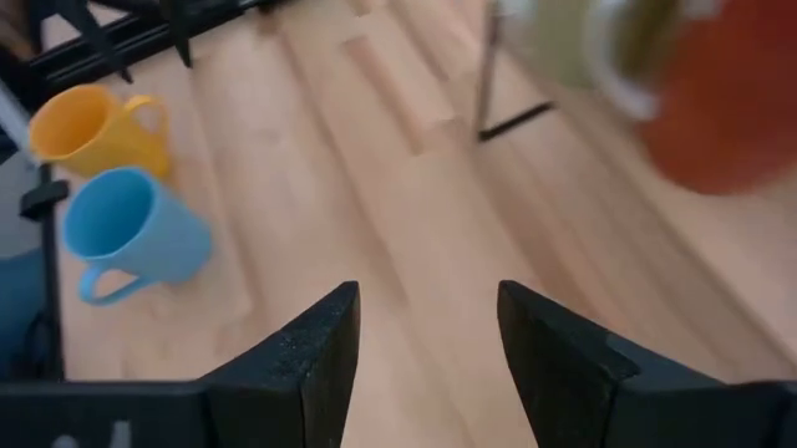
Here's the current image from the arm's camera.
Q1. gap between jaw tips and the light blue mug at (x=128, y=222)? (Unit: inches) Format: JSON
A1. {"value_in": 15.4}

